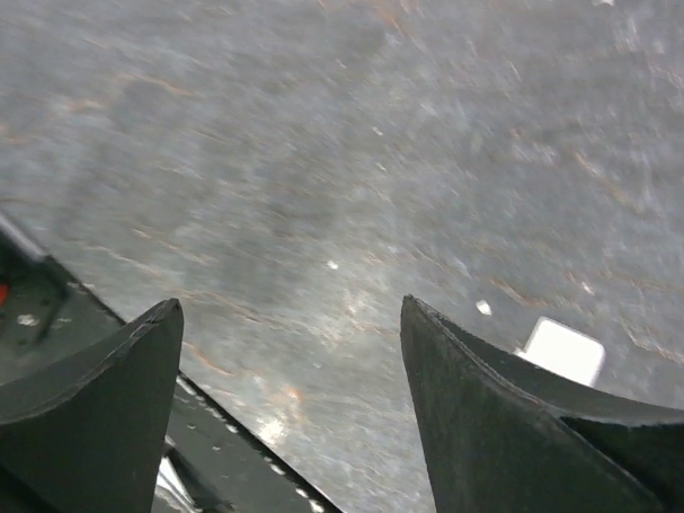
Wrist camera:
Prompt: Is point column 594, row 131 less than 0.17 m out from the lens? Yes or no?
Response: no

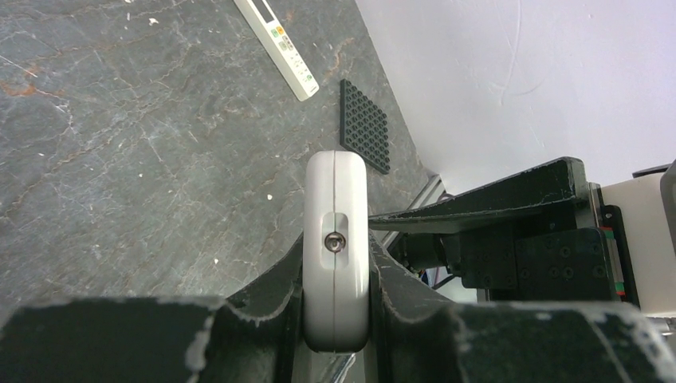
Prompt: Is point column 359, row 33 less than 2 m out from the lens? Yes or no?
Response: yes

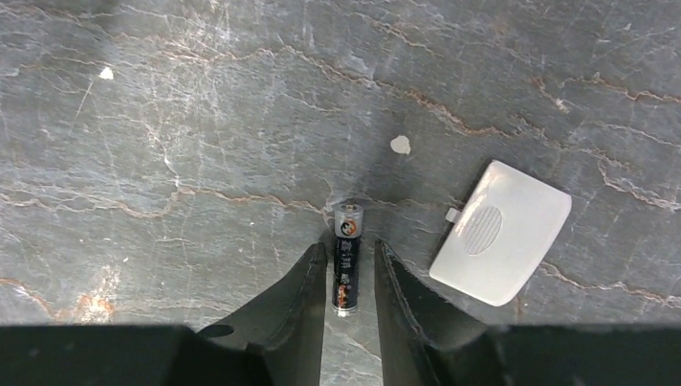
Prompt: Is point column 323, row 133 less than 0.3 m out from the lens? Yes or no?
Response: yes

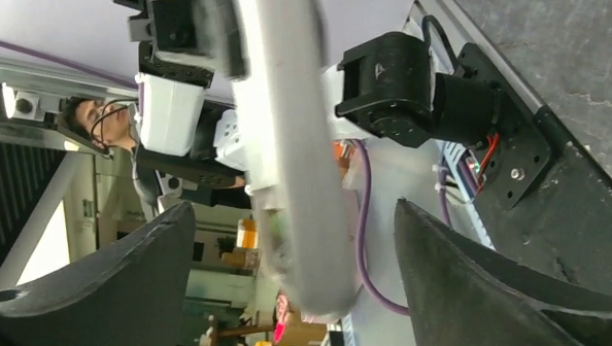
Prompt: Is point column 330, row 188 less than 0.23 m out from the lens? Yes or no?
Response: yes

